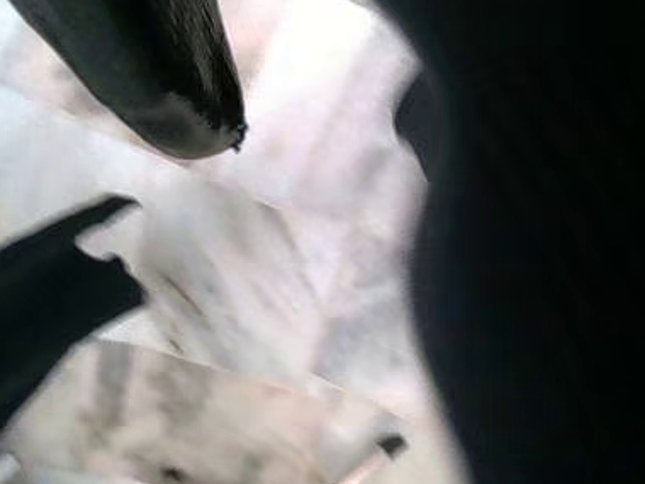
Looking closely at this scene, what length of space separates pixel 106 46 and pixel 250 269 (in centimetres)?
91.4

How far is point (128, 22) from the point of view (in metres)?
0.066

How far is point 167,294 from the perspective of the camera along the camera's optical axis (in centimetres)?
105.8

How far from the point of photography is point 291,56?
0.827 m

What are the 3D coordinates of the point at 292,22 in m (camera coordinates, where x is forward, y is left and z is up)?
(0.808, 0.035, 0.263)

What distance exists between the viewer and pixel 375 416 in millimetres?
999

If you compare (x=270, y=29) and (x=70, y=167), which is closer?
(x=270, y=29)

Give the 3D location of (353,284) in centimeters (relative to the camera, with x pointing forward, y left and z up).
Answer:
(92.4, -4.4, -5.7)

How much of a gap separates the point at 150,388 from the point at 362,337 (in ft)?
1.330

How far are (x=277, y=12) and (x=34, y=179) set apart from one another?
490mm

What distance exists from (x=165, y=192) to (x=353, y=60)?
13.70 inches

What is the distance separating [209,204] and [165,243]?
4.15 inches

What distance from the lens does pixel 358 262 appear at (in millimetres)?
907

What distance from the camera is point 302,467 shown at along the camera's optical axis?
109.7cm

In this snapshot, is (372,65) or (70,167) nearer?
(372,65)

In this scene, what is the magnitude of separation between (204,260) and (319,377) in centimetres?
23.8

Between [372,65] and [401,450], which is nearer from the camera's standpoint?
[372,65]

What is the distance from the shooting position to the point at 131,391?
118.1 cm

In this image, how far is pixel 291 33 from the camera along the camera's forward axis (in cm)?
81.5

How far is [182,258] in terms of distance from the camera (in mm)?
1018

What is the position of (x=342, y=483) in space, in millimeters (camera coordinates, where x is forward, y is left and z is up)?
(971, -30, -336)
